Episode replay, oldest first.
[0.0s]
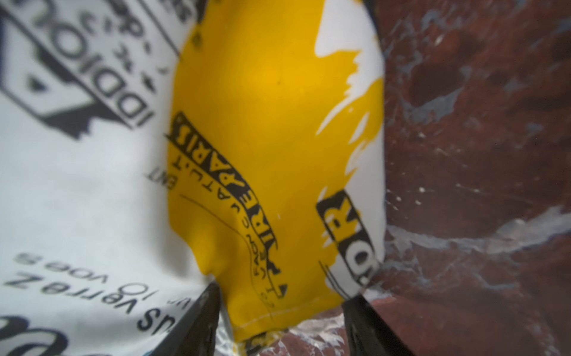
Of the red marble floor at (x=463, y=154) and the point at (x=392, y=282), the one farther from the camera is the point at (x=392, y=282).
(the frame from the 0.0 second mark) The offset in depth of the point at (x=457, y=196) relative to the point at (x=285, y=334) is -4.1 cm.
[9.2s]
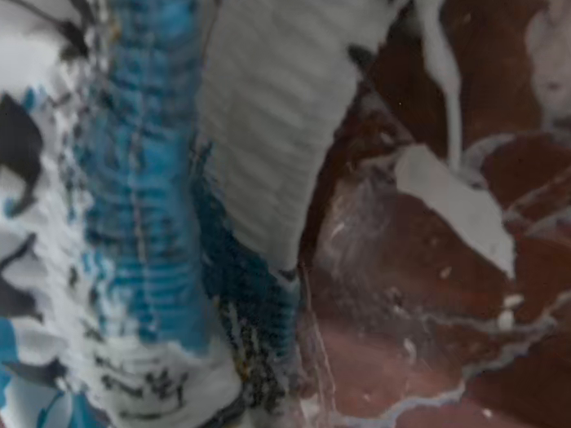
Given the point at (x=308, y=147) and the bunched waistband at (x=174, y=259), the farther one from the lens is the point at (x=308, y=147).
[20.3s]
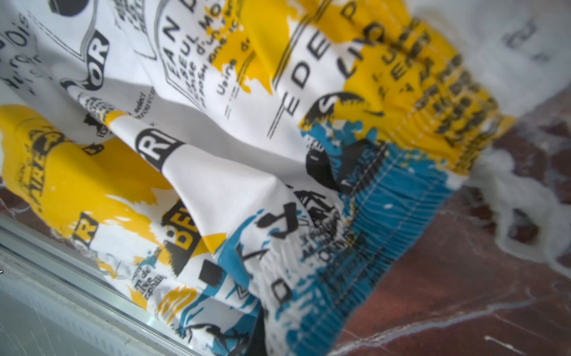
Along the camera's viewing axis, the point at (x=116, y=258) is 10.2 cm out.
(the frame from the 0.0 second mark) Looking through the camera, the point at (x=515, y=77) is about 6.7 cm away.
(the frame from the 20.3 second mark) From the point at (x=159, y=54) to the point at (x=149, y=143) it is 3.5 cm.
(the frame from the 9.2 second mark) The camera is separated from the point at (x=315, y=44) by 9.1 cm.
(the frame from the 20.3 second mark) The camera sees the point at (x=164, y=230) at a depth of 9.1 cm.
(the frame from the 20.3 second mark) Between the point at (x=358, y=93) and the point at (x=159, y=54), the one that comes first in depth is the point at (x=358, y=93).
